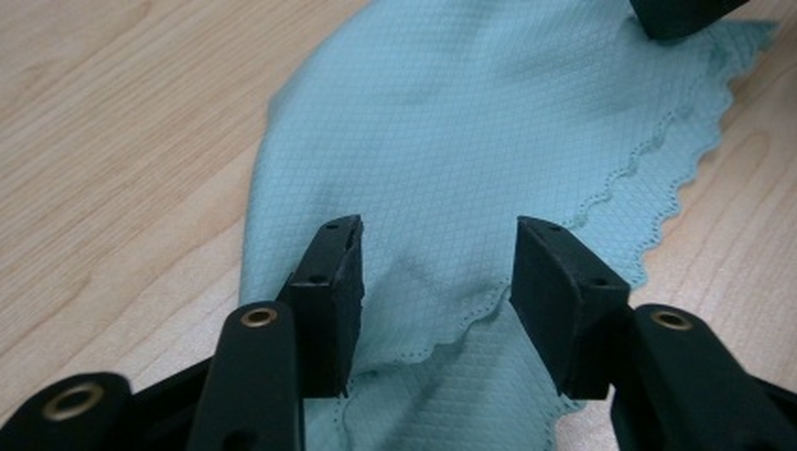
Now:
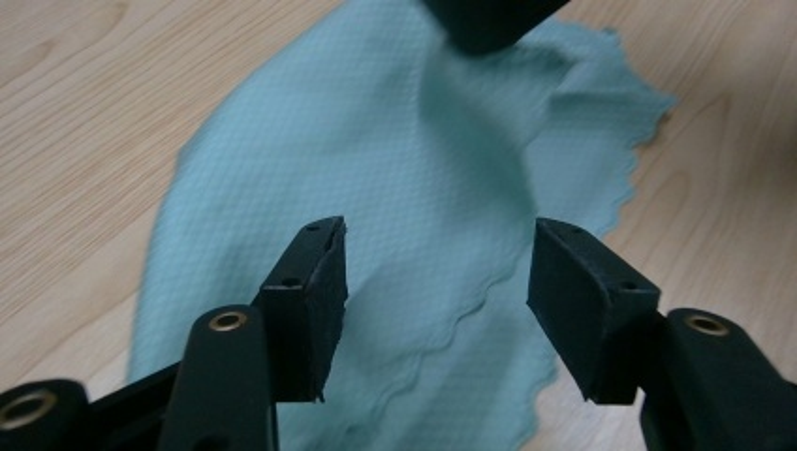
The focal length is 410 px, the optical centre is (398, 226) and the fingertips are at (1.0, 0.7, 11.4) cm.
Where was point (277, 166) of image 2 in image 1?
[364, 113]
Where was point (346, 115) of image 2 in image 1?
[428, 68]
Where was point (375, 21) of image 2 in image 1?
out of view
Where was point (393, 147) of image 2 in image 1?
[471, 100]
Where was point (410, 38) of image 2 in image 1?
out of view
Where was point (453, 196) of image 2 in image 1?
[529, 148]
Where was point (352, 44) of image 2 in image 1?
[435, 0]
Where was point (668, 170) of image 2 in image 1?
[748, 128]
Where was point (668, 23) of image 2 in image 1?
out of view
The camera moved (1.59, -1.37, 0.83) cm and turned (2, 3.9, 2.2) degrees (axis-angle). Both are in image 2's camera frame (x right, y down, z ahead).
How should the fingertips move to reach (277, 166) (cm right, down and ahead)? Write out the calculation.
Match in image 1: (364, 113)
Lens distortion: small
Corrected for the turn = (364, 113) rotated by (-2, -3.9, -2.2) degrees = (332, 129)
Shift in x = 332 - 277 = 55 px
Pixels from centre = 332 - 398 = -66 px
Depth = (focal length × move right - pixels from centre × move ahead) / shift = (410 × 1.59 - (-66) × 0.83) / 55 = (651.9 - (-54.78)) / 55 = 706.68 / 55 = 12.8 cm
Right of the camera = (x - centre x) × depth / focal length = (277 - 398) × 12.8 / 410 = -3.8 cm
Down from the camera = (y - centre y) × depth / focal length = (166 - 226) × 12.8 / 410 = -1.9 cm
From the fingertips = (right, down, depth) - fingertips = (-3.8, -1.9, 12.8) - (1.0, 0.7, 11.4) = (-4.8, -2.6, 1.4) cm
Would the fingertips close on that exact spot? no
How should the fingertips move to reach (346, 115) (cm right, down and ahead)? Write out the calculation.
Match in image 1: (428, 68)
Lens distortion: small
Corrected for the turn = (428, 68) rotated by (-2, -3.9, -2.2) degrees = (394, 84)
Shift in x = 394 - 346 = 48 px
Pixels from centre = 394 - 398 = -4 px
Depth = (focal length × move right - pixels from centre × move ahead) / shift = (410 × 1.59 - (-4) × 0.83) / 48 = (651.9 - (-3.32)) / 48 = 655.22 / 48 = 13.7 cm
Right of the camera = (x - centre x) × depth / focal length = (346 - 398) × 13.7 / 410 = -1.7 cm
Down from the camera = (y - centre y) × depth / focal length = (115 - 226) × 13.7 / 410 = -3.7 cm
From the fingertips = (right, down, depth) - fingertips = (-1.7, -3.7, 13.7) - (1.0, 0.7, 11.4) = (-2.7, -4.4, 2.3) cm
Would the fingertips close on that exact spot? no
